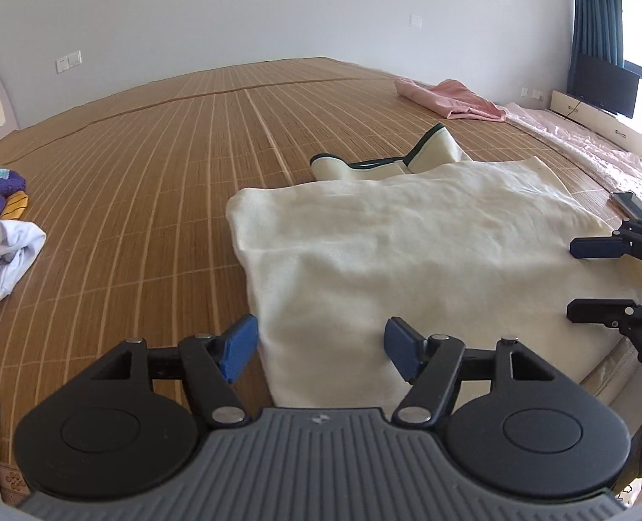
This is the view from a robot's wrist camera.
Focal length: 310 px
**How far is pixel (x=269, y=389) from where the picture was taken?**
14.2 centimetres

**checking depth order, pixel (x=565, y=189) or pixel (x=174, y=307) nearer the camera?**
pixel (x=174, y=307)

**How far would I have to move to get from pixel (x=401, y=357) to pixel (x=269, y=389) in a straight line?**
6.7 centimetres

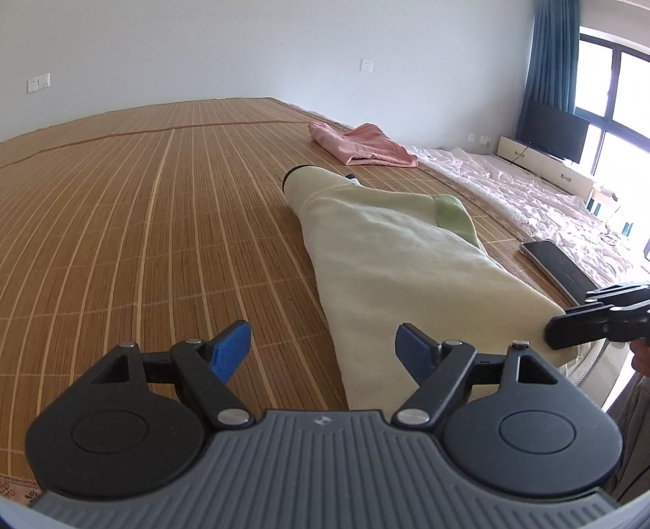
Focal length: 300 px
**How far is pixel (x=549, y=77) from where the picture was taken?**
199.2 centimetres

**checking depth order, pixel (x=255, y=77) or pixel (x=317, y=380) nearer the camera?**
pixel (x=317, y=380)

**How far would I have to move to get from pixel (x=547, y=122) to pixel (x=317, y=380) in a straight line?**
325.6 centimetres

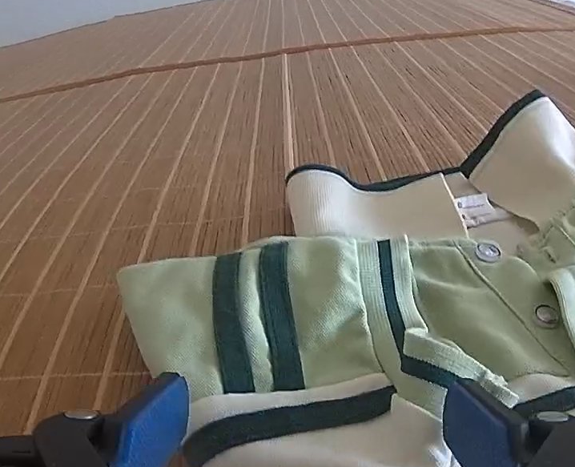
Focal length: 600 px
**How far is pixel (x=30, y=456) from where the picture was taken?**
8.5 centimetres

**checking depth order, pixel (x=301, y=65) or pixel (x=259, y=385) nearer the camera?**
pixel (x=259, y=385)

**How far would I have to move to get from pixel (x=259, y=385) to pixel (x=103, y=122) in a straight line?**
44.2 centimetres

